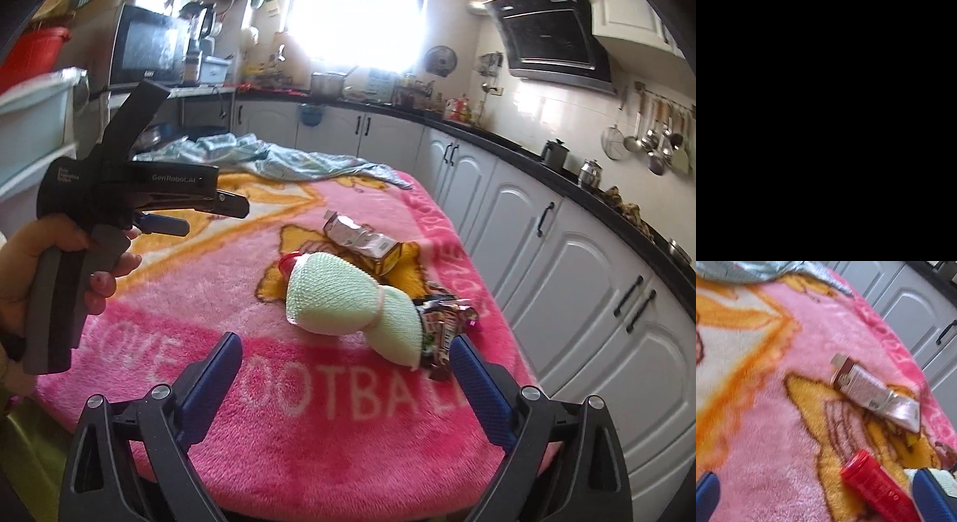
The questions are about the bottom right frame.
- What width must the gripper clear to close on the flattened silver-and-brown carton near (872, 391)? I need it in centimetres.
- 3.6 cm
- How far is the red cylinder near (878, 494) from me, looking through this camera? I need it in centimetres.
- 18.8 cm
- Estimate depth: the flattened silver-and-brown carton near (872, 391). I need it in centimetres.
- 26.9 cm
